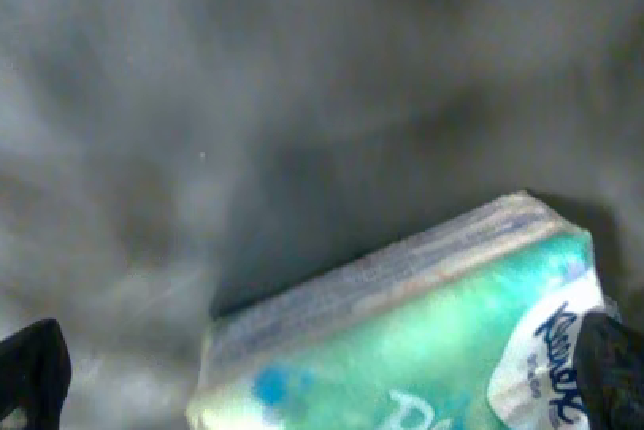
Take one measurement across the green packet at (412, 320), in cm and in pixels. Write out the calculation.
Actual size ≈ 7.0 cm
Opposite edges: (219, 320), (579, 320)
Size in pixels = 579 − 219 = 360 px
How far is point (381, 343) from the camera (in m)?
0.090
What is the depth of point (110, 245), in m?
0.103
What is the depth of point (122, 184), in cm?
10.0
